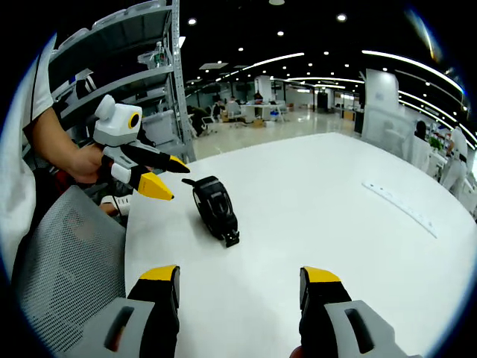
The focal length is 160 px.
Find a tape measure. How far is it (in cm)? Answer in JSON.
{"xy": [215, 208], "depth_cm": 24.0}
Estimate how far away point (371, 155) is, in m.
0.50
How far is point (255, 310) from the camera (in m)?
0.15
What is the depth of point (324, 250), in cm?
20.3
